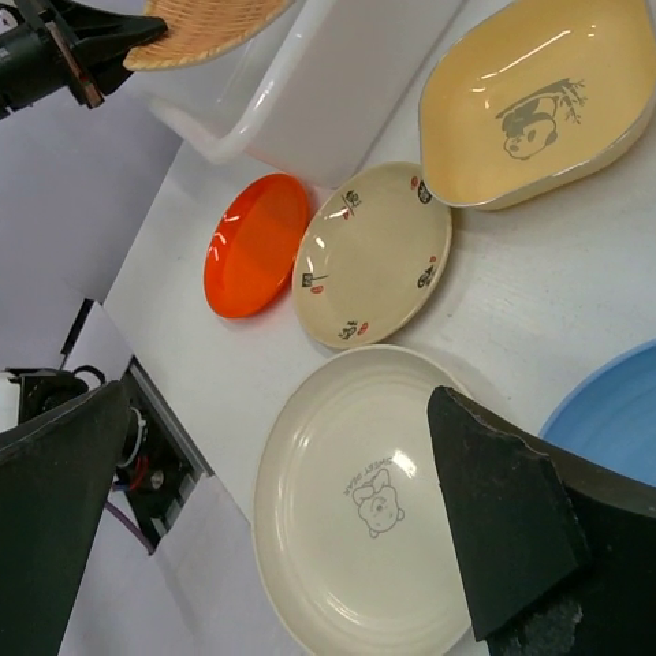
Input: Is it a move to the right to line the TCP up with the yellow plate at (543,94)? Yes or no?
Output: yes
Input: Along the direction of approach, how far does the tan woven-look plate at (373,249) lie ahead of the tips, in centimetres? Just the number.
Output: 24.0
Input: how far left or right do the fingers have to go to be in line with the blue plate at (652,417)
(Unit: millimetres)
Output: 174 right
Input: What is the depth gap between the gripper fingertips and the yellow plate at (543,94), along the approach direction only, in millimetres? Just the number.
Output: 266
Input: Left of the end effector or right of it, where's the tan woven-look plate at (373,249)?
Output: right
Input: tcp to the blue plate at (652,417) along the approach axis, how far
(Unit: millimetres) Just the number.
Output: 49
